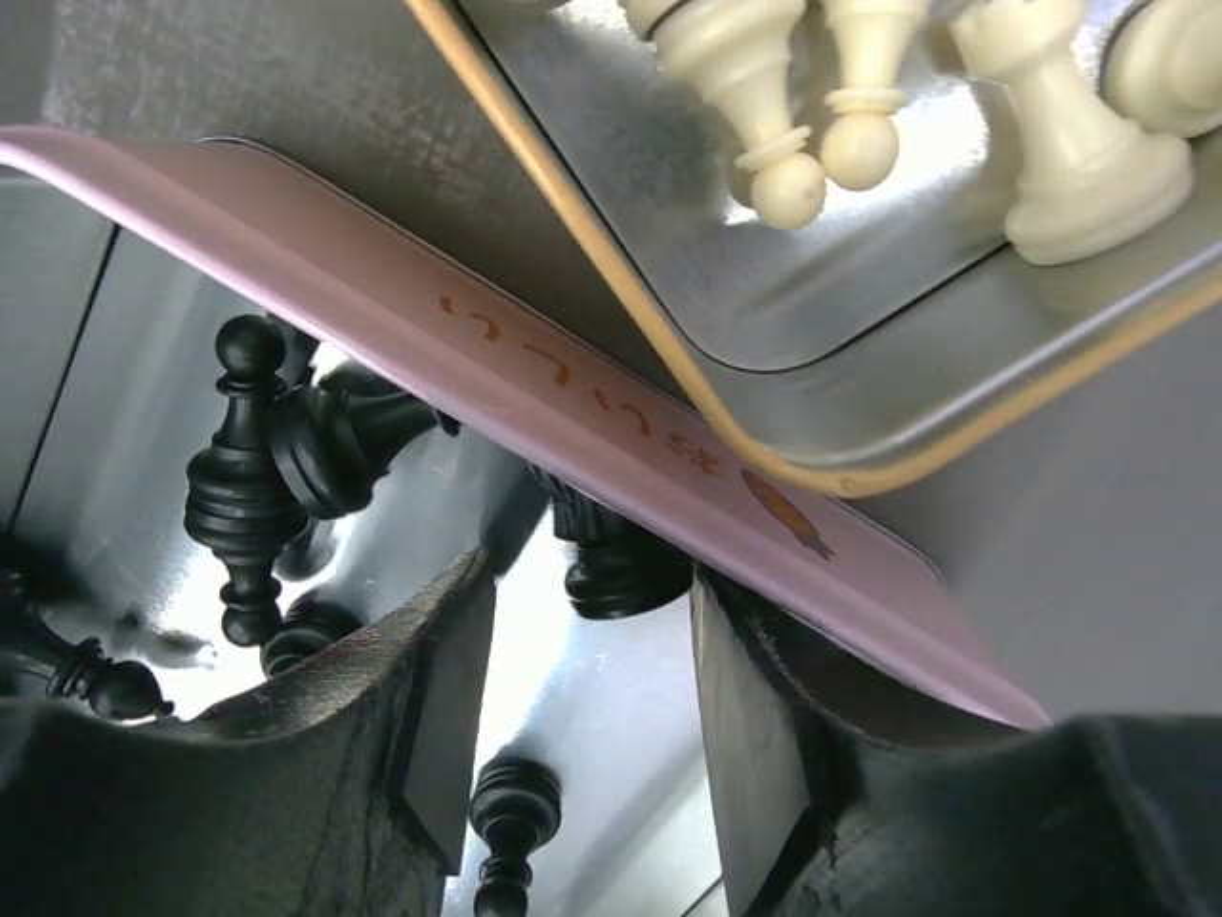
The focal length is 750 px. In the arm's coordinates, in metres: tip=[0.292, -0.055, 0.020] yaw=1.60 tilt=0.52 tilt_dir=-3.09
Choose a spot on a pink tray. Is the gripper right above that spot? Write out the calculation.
Pink tray: at (243, 214)
Going straight down, the gripper lands at: (592, 566)
Gap right in the image ≈ -0.044 m
Gap up in the image ≈ 0.067 m
Image right, in the arm's axes = (cos(yaw), sin(yaw)) = (cos(1.60), sin(1.60)) = (-0.029, 1.000)
Image up, in the arm's axes = (-sin(yaw), cos(yaw)) = (-1.000, -0.029)
Move = gap right × image right + gap up × image up = -0.044 × (-0.029, 1.000) + 0.067 × (-1.000, -0.029) = (-0.066, -0.046) m
Goal = tip + move = (0.292, -0.055) + (-0.066, -0.046) = (0.226, -0.101) m
Distance to move = √((-0.066)² + (-0.046)²) = 0.080 m
Lined up (within 0.02 m)? 0.080 ≥ 0.02, so no
